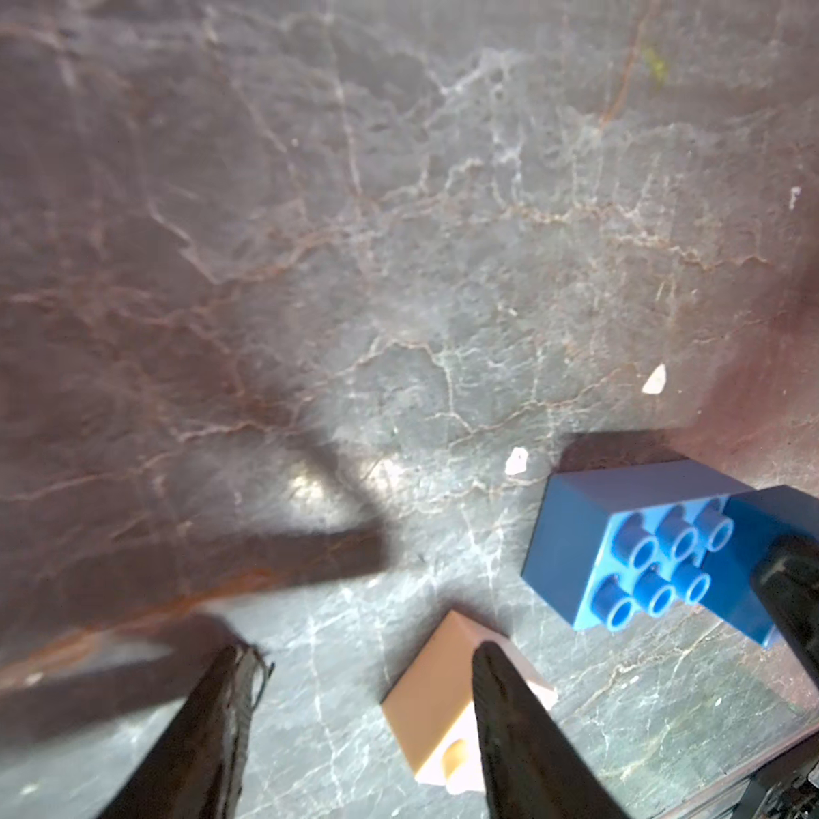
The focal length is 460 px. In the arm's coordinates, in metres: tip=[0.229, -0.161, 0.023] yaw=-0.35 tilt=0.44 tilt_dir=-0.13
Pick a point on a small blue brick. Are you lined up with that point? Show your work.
Small blue brick: pixel (631, 524)
Where the gripper would land: (336, 620)
Offset right in the image ≈ 0.068 m
Offset up in the image ≈ 0.016 m
Image right, in the arm's axes = (cos(yaw), sin(yaw)) = (cos(-0.35), sin(-0.35)) = (0.939, -0.343)
Image up, in the arm's axes = (-sin(yaw), cos(yaw)) = (0.343, 0.939)
Move = offset right * image right + offset up * image up = 0.068 * (0.939, -0.343) + 0.016 * (0.343, 0.939) = (0.069, -0.008) m
Target = tip + move = (0.229, -0.161) + (0.069, -0.008) = (0.298, -0.169) m
Distance to move = sqrt(0.069^2 + (-0.008)^2) = 0.069 m
Lined up (within 0.02 m)? 0.069 >= 0.02, so no
